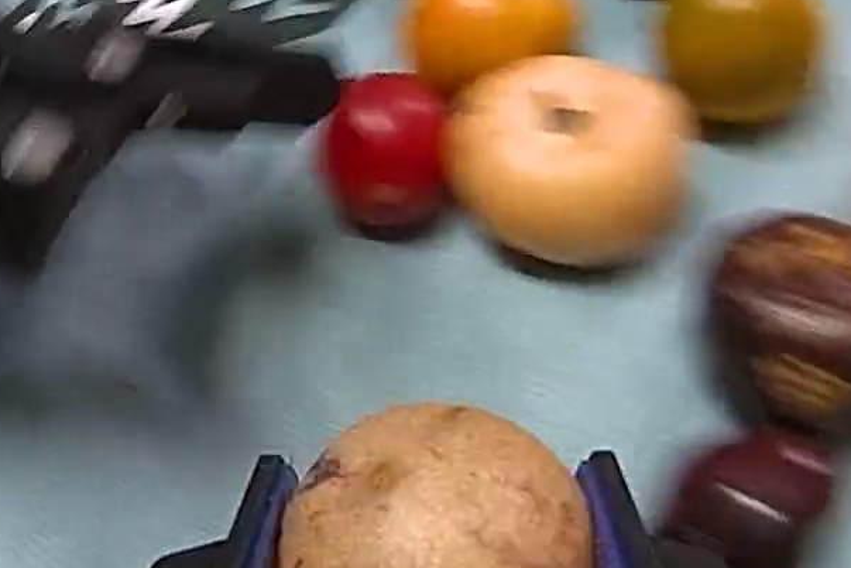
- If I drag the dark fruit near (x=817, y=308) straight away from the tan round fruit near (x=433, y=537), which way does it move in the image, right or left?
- Right.
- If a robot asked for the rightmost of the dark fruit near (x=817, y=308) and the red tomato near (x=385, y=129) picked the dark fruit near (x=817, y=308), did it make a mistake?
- No.
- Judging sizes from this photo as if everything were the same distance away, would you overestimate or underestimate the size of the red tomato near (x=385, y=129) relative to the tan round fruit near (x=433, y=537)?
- Underestimate.
